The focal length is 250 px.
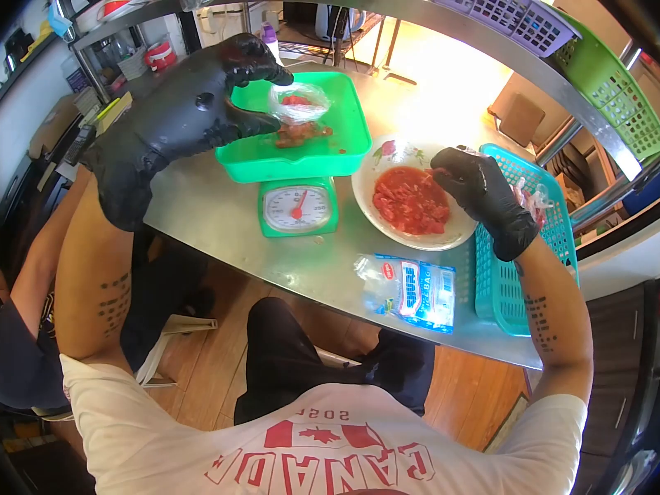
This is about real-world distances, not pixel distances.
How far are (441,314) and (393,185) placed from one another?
0.755 ft

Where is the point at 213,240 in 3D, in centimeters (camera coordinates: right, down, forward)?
(-19.4, -1.3, 39.3)

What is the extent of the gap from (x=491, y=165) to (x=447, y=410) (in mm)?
1233

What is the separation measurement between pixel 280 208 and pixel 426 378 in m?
0.51

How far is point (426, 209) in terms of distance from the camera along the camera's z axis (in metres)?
0.41

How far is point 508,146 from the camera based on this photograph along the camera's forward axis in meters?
0.54

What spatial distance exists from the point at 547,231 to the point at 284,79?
58.5cm

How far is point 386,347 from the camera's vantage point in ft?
2.03

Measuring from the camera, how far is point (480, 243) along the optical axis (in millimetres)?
394

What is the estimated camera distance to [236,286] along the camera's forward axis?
1.16 meters

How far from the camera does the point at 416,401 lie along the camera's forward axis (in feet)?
1.60

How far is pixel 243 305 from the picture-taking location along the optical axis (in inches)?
45.09

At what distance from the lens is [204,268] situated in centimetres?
107.0

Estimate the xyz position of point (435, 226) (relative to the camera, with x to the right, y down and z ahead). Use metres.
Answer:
(0.173, -0.035, 0.391)

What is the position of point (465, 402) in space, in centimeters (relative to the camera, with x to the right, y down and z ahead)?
(70.1, 80.2, 99.3)

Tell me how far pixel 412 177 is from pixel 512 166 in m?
0.24

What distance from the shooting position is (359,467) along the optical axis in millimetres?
174

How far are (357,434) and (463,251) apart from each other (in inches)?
14.68
